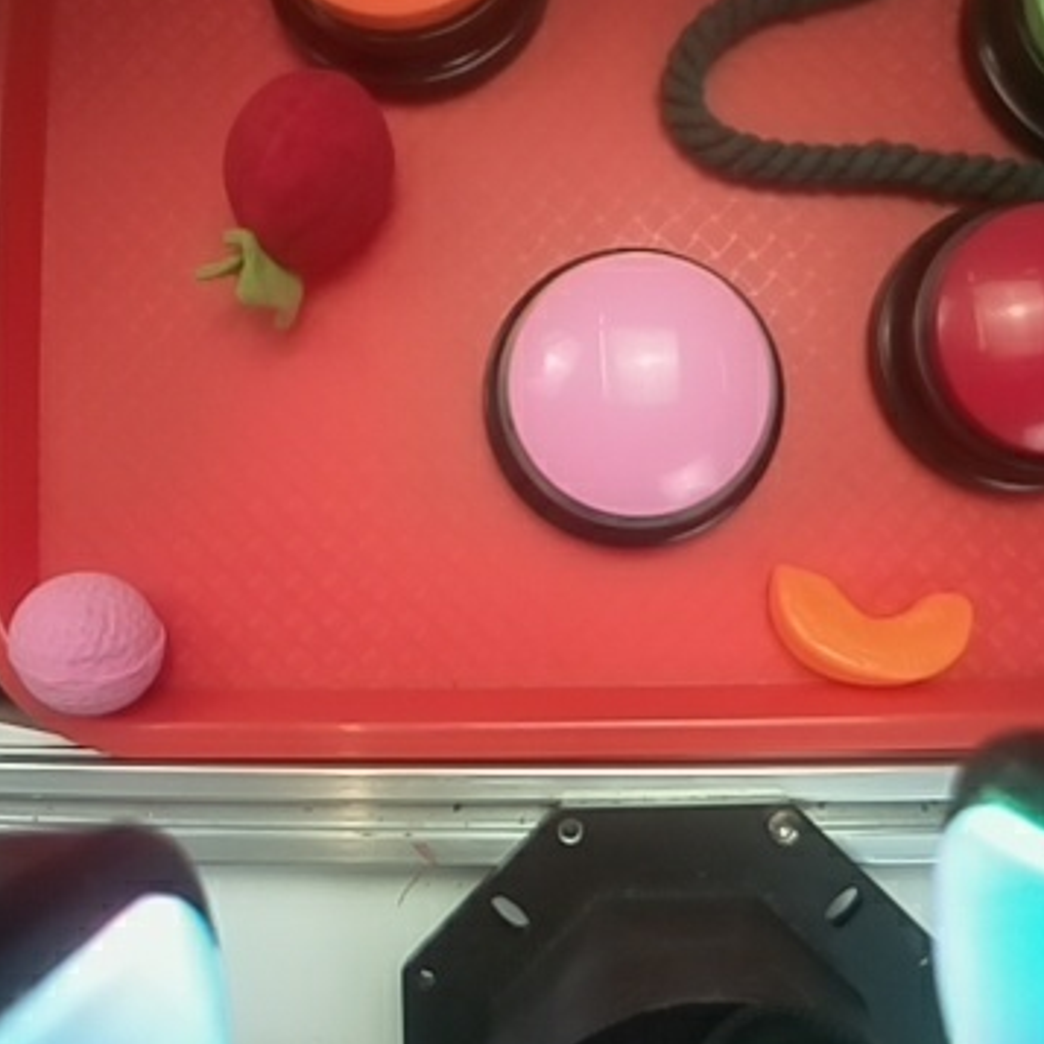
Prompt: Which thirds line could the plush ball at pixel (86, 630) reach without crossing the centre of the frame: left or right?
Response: Left.

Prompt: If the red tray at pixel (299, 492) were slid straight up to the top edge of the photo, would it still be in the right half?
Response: No.

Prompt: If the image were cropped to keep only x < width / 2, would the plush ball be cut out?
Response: No.

